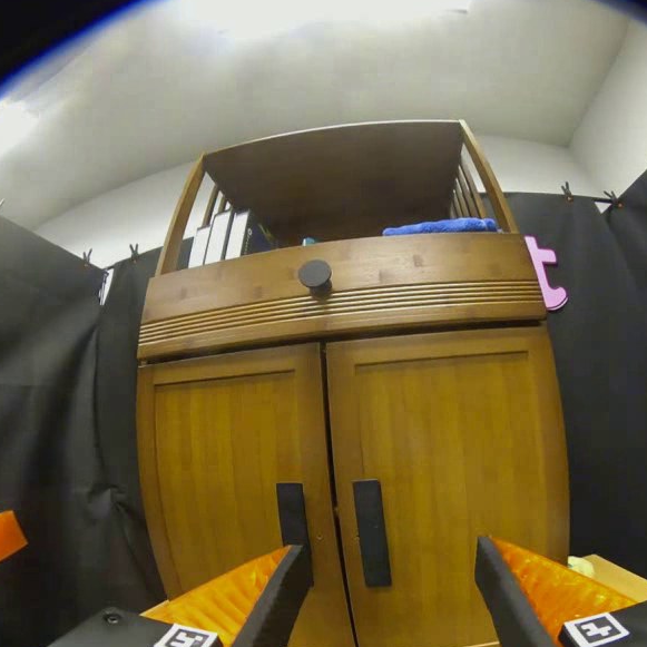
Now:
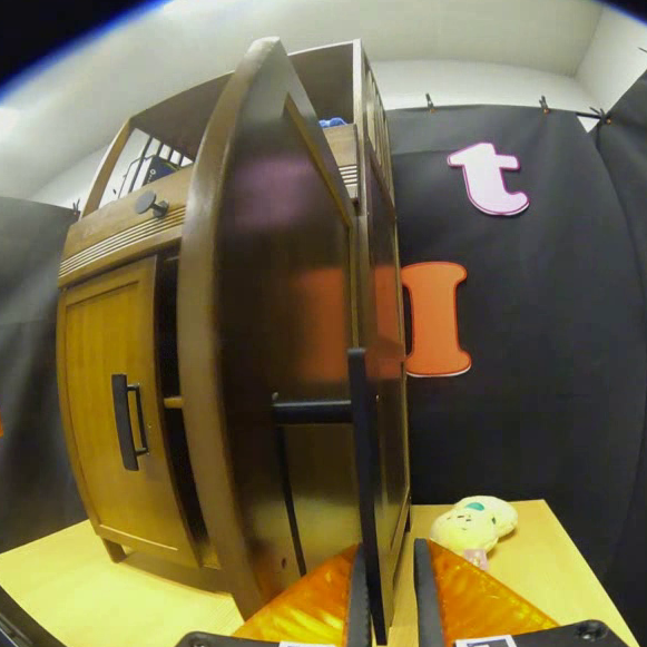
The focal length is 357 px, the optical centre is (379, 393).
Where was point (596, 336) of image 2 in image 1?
[628, 412]
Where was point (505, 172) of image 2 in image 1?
[546, 266]
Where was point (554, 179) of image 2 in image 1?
[583, 271]
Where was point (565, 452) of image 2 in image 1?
[611, 513]
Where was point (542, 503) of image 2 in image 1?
[599, 557]
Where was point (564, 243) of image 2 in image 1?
[596, 333]
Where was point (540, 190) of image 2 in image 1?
[574, 283]
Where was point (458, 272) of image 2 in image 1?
hidden
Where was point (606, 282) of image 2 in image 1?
[631, 364]
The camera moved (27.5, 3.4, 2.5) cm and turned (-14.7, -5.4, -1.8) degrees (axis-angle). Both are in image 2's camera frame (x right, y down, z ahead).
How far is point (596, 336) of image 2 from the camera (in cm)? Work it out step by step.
Match in image 1: (628, 412)
Lens distortion: too large to triangulate
Depth ≈ 76.8 cm
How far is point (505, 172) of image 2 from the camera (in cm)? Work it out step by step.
Match in image 1: (546, 266)
Lens distortion: too large to triangulate
Depth ≈ 76.4 cm
